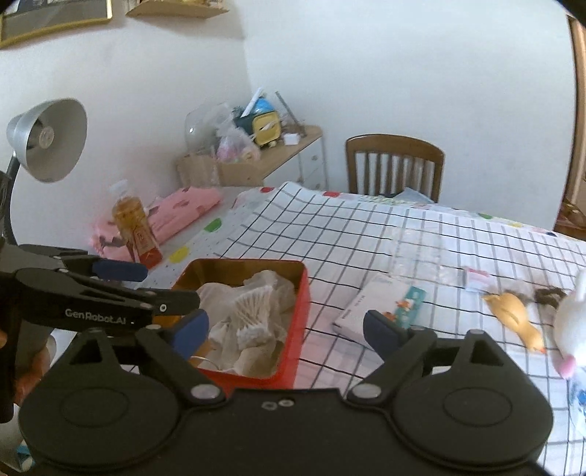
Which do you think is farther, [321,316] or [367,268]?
[367,268]

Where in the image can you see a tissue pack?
(381,306)

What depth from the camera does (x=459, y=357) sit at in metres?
0.07

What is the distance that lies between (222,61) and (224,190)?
2.311 ft

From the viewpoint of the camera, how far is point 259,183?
0.80 m

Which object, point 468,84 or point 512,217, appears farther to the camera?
point 512,217

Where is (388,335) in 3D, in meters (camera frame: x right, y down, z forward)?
(0.041, 0.034, 0.101)

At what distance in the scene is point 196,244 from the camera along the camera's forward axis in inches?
22.48

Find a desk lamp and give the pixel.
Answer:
[48, 139]

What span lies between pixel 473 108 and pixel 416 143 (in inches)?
13.38

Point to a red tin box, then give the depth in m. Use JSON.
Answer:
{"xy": [302, 293], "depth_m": 0.329}

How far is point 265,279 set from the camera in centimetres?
37.2

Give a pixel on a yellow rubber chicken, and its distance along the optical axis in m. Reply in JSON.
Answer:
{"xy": [516, 317], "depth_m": 0.256}

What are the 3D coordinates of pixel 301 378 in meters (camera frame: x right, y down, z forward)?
(0.016, 0.148, 0.289)

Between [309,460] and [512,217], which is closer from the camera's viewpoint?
[309,460]

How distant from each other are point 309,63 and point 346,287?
112.0 centimetres

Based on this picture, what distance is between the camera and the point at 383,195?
45.26 inches

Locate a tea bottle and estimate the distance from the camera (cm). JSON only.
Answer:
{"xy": [136, 231], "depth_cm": 47.3}

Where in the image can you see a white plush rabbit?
(571, 322)

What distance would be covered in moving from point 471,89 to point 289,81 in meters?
0.84

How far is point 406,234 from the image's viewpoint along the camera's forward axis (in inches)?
19.41

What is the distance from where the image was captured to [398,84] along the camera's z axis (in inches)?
37.32

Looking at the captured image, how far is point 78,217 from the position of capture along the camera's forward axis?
1.985 feet
